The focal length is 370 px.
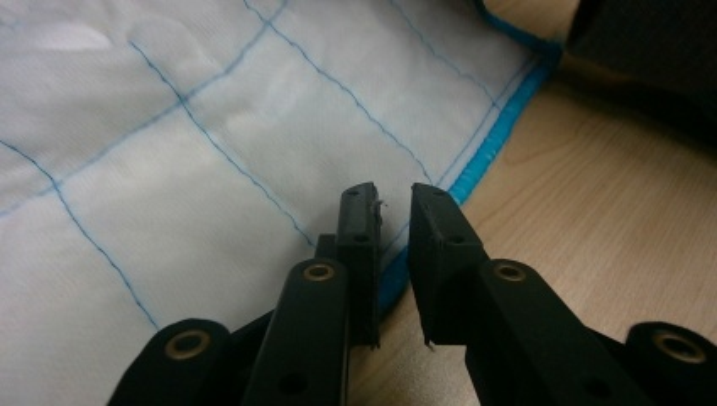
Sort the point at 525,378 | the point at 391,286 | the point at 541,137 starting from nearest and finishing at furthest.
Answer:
the point at 525,378 < the point at 391,286 < the point at 541,137

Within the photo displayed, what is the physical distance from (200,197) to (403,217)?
76 mm

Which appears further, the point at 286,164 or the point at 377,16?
the point at 377,16

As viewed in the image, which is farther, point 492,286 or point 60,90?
point 60,90

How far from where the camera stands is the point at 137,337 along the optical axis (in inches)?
4.63

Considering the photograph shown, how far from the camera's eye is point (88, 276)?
123mm

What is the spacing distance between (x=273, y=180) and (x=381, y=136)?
0.049 m

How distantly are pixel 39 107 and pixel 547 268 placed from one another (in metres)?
0.207

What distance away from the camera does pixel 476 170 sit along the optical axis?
157 millimetres

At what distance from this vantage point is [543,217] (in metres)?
0.151

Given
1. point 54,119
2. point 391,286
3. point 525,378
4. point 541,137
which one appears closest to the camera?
point 525,378

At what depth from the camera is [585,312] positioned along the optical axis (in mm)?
134

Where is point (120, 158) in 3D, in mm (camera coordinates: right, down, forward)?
(-92, -17, 141)

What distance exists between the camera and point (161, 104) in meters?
0.151

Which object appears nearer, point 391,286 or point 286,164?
point 391,286

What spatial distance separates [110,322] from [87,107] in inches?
3.39

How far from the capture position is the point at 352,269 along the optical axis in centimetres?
8.0

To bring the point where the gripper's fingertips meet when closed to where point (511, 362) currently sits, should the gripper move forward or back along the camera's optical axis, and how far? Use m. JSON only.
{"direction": "back", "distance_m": 0.056}

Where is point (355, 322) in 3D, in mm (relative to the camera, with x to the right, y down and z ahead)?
(0, 27, 82)

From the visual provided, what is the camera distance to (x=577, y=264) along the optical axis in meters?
0.143

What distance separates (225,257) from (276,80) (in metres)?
0.081

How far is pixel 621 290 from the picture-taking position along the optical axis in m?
0.139

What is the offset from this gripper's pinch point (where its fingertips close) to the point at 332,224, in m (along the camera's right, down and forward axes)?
(-0.020, 0.002, 0.029)

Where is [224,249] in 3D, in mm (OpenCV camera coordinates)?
(-48, 17, 131)

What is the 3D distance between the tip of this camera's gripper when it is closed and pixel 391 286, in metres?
0.021

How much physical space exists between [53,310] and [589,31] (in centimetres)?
23.2

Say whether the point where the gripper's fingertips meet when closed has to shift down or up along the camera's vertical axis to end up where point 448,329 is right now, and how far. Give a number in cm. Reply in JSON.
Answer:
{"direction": "down", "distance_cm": 2.1}
